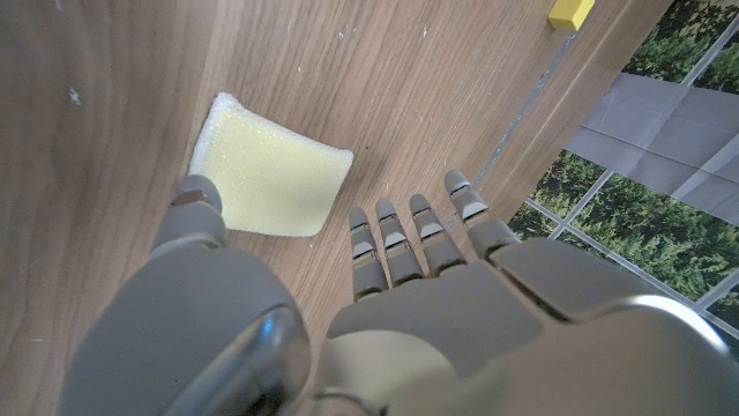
Where in the image do you see a brown wooden worktop, and how far from the camera (in cm)? -> (381, 69), 19.4 cm
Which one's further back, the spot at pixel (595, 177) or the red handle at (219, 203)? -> not in frame
Do you have the pale yellow square foam sponge in sight? -> yep
Work out whether the spot at pixel (77, 142) or the spot at pixel (519, 184) is the more distant one. -> the spot at pixel (519, 184)
